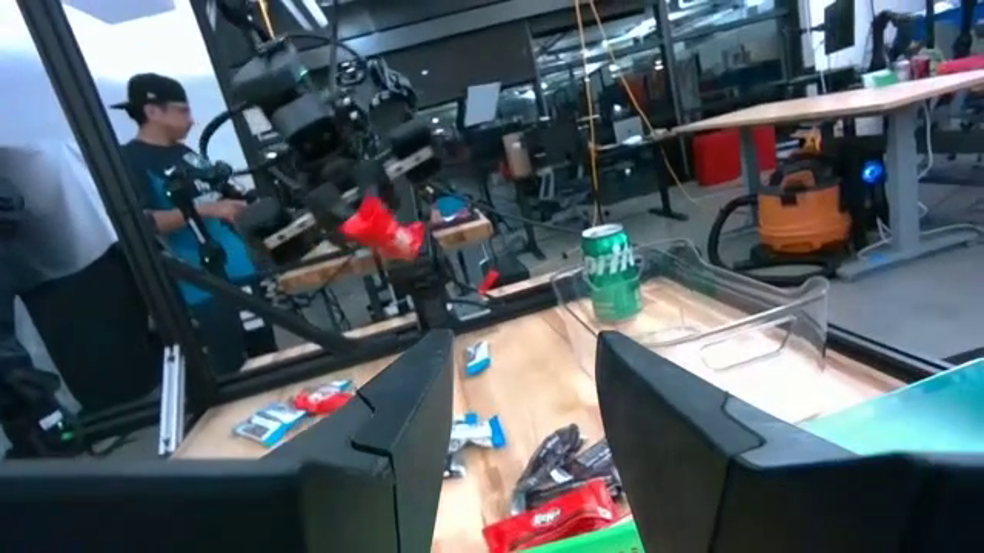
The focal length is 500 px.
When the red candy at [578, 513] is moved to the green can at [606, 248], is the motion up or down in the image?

up

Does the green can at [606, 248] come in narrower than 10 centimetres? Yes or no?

yes

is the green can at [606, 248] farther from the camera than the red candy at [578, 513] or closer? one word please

farther

